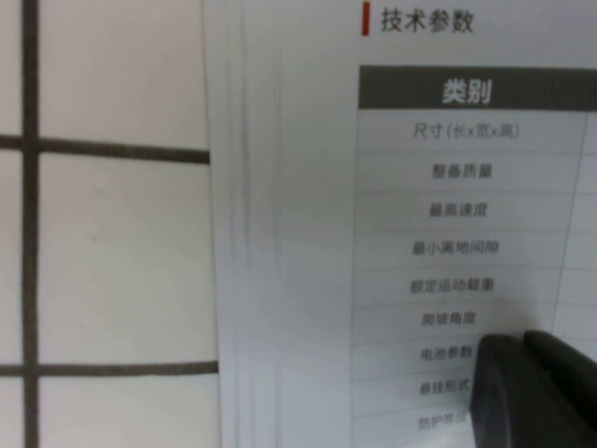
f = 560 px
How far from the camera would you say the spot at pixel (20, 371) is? Maybe 10.4 centimeters.
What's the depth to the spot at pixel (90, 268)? 10.3 centimeters.
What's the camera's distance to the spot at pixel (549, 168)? 10.7 centimeters from the camera.
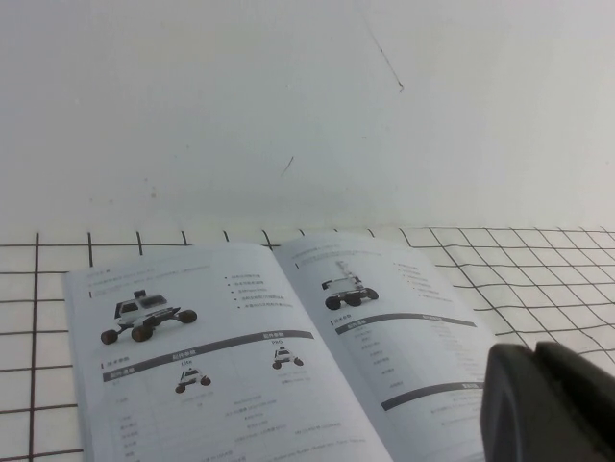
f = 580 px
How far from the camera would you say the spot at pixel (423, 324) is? Maybe 57.4 centimeters.
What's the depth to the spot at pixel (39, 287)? 52.4 centimeters.
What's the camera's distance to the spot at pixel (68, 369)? 45.6 centimeters from the camera.
